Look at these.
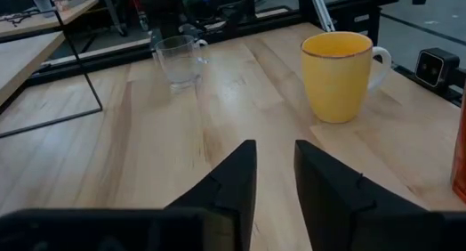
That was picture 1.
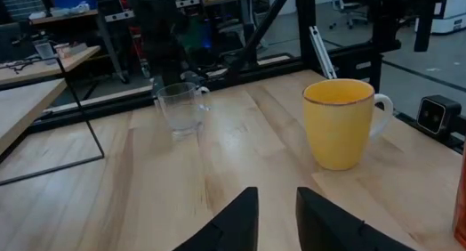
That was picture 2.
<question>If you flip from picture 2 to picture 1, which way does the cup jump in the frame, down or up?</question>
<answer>up</answer>
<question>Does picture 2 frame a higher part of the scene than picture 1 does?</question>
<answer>yes</answer>
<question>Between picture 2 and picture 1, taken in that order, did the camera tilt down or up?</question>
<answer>down</answer>
